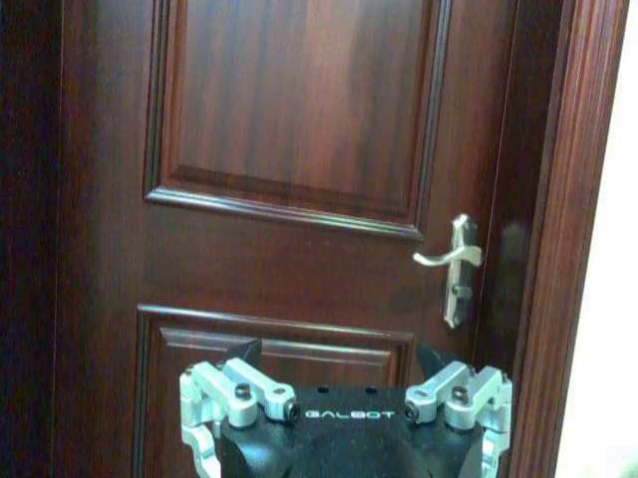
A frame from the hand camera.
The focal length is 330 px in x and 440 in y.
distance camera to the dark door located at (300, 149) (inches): 21
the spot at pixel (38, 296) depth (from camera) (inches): 19
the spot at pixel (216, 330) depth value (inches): 22
